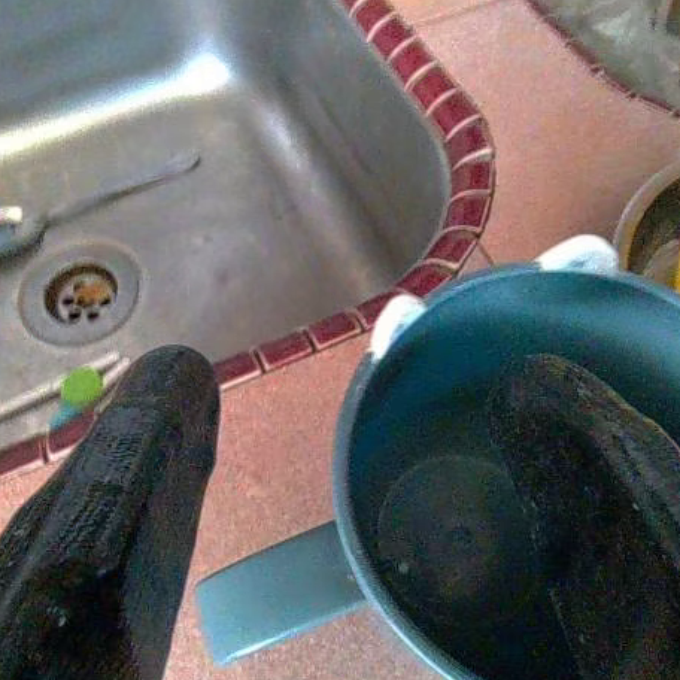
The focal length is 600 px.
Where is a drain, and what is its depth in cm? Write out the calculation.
Location: (78, 294)
Endpoints: (20, 294), (136, 294)
Apparent size = 136 − 20 = 116 px
True size ≈ 8.2 cm
Depth = focal length × true size ÷ apparent size = 600 × 8.2 ÷ 116 = 42.4 cm
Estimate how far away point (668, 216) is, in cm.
22.6
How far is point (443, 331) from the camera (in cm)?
13.2
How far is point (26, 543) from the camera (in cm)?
6.1
